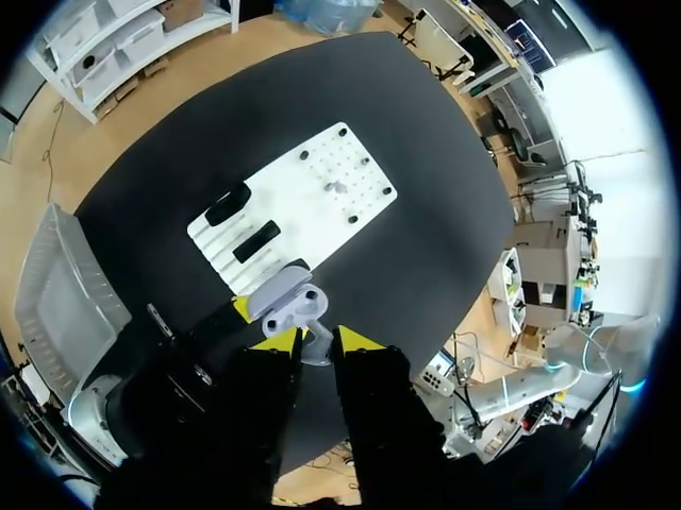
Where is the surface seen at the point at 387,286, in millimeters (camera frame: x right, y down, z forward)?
(102, 64, 363)

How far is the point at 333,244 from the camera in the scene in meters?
0.328

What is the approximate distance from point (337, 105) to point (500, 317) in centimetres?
192.0

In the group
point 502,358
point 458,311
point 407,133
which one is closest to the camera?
point 407,133

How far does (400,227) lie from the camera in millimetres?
370

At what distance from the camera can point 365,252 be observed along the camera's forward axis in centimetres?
35.0

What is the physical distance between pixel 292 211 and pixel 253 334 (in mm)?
185

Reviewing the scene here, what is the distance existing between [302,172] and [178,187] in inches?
7.37

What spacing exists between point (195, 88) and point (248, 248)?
1300 millimetres

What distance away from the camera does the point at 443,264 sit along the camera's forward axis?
40.2 centimetres

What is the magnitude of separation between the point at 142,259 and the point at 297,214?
247 millimetres

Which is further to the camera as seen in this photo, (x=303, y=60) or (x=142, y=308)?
(x=303, y=60)

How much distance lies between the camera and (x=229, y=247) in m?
0.284

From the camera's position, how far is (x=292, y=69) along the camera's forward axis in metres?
0.312

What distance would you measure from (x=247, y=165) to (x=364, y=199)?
0.606 feet

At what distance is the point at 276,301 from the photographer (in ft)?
0.440

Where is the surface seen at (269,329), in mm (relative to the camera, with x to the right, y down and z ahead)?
(-39, 56, 143)

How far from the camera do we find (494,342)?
1.514 metres

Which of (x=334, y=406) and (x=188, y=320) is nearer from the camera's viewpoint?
(x=188, y=320)

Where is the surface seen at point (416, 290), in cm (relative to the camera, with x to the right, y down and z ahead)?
(16.3, 7.8, 38.2)

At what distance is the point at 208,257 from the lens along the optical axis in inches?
10.80

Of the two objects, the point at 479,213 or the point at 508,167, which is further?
the point at 508,167

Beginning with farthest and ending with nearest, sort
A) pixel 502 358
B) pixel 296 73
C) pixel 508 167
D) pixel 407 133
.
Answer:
pixel 508 167, pixel 502 358, pixel 407 133, pixel 296 73
